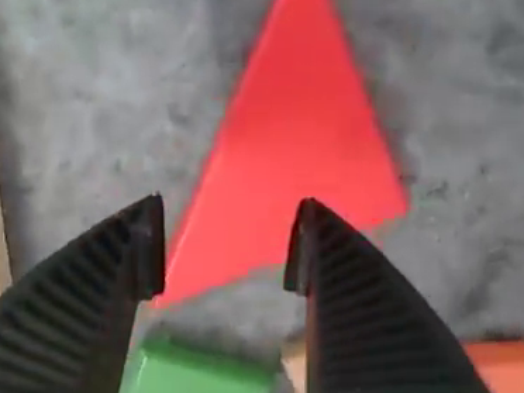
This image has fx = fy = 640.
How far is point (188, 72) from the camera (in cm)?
15.0
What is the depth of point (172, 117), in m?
0.15
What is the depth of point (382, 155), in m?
0.15
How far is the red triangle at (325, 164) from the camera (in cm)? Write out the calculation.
Real span ≈ 4.8 cm
Opposite edges: (223, 122), (405, 197)
Span in the image = √((405 − 223)² + (197 − 122)²) = 197 px
Depth = focal length × real span ÷ span in the image = 640 × 4.8 ÷ 197 = 15.6 cm
